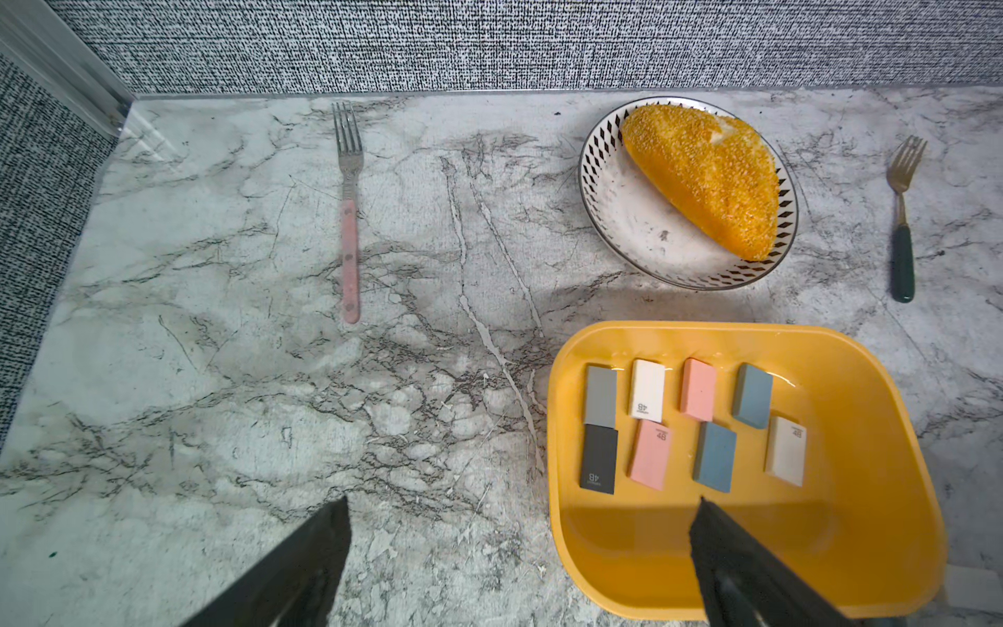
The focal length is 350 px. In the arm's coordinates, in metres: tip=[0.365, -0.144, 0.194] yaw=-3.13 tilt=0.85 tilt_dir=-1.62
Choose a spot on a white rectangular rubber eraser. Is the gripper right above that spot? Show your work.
White rectangular rubber eraser: at (649, 373)
Where the gripper would land: (495, 486)
Offset right in the picture ≈ 0.123 m
Offset up in the picture ≈ 0.079 m
Picture right, in the arm's axes = (cos(yaw), sin(yaw)) = (cos(-3.13), sin(-3.13)) = (-1.000, -0.012)
Picture up, in the arm's axes = (-sin(yaw), cos(yaw)) = (0.012, -1.000)
Move = offset right × picture right + offset up × picture up = 0.123 × (-1.000, -0.012) + 0.079 × (0.012, -1.000) = (-0.122, -0.080) m
New position = tip + move = (0.365, -0.144) + (-0.122, -0.080) = (0.243, -0.224) m
Distance to move = √((-0.122)² + (-0.080)²) = 0.146 m
Lined up (within 0.02 m)? 0.146 ≥ 0.02, so no
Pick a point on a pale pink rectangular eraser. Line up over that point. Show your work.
Pale pink rectangular eraser: at (698, 373)
Where the gripper would land: (495, 486)
Offset right in the picture ≈ 0.163 m
Offset up in the picture ≈ 0.078 m
Picture right, in the arm's axes = (cos(yaw), sin(yaw)) = (cos(-3.13), sin(-3.13)) = (-1.000, -0.012)
Picture up, in the arm's axes = (-sin(yaw), cos(yaw)) = (0.012, -1.000)
Move = offset right × picture right + offset up × picture up = 0.163 × (-1.000, -0.012) + 0.078 × (0.012, -1.000) = (-0.162, -0.080) m
New position = tip + move = (0.365, -0.144) + (-0.162, -0.080) = (0.203, -0.224) m
Distance to move = √((-0.162)² + (-0.080)²) = 0.181 m
Lined up before moving (within 0.02 m)? 0.181 ≥ 0.02, so no
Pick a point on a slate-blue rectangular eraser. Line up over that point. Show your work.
Slate-blue rectangular eraser: at (754, 386)
Where the gripper would land: (495, 486)
Offset right in the picture ≈ 0.209 m
Offset up in the picture ≈ 0.070 m
Picture right, in the arm's axes = (cos(yaw), sin(yaw)) = (cos(-3.13), sin(-3.13)) = (-1.000, -0.012)
Picture up, in the arm's axes = (-sin(yaw), cos(yaw)) = (0.012, -1.000)
Move = offset right × picture right + offset up × picture up = 0.209 × (-1.000, -0.012) + 0.070 × (0.012, -1.000) = (-0.208, -0.073) m
New position = tip + move = (0.365, -0.144) + (-0.208, -0.073) = (0.157, -0.217) m
Distance to move = √((-0.208)² + (-0.073)²) = 0.220 m
Lined up before moving (within 0.02 m)? 0.220 ≥ 0.02, so no
